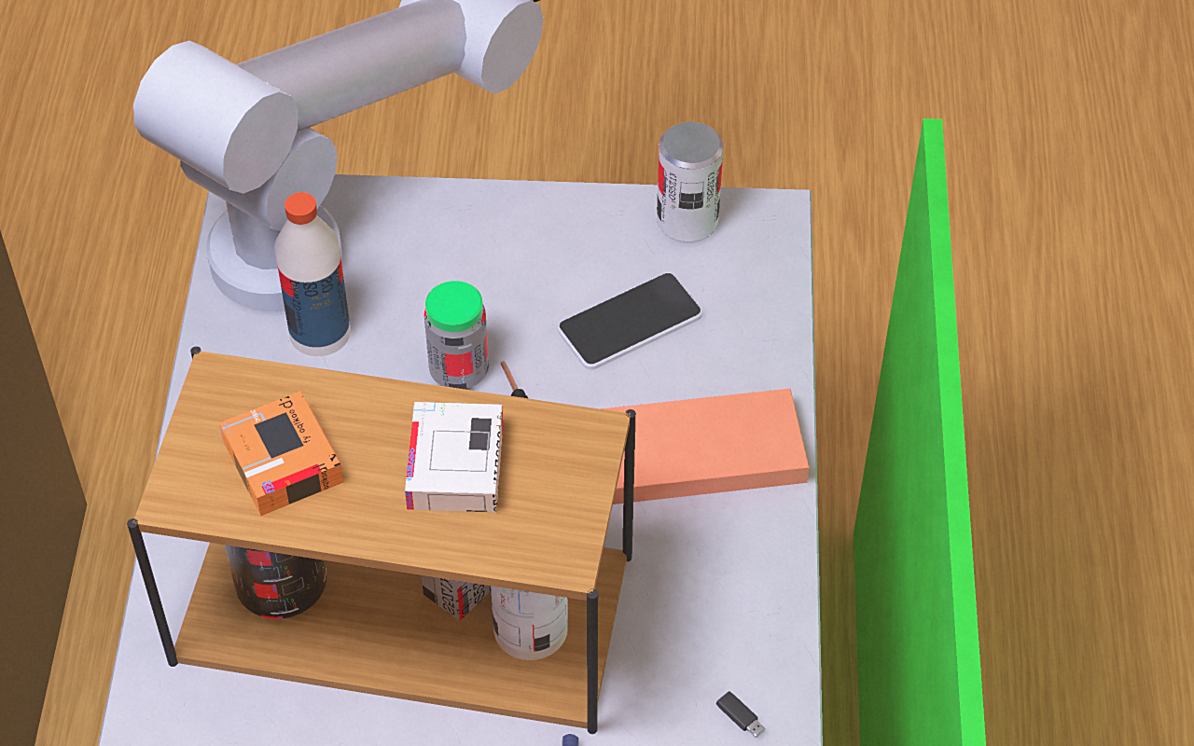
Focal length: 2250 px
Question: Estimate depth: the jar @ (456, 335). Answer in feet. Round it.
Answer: 7 ft.

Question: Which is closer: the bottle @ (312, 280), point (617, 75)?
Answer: The bottle @ (312, 280).

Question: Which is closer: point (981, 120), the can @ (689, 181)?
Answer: The can @ (689, 181).

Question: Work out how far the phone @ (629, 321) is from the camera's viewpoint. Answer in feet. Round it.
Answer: 8 ft.

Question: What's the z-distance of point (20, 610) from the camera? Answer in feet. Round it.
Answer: 9 ft.

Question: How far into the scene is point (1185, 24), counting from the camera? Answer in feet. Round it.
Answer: 12 ft.

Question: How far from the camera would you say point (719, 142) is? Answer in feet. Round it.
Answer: 8 ft.

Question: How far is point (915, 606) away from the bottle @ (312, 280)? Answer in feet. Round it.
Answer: 2 ft.

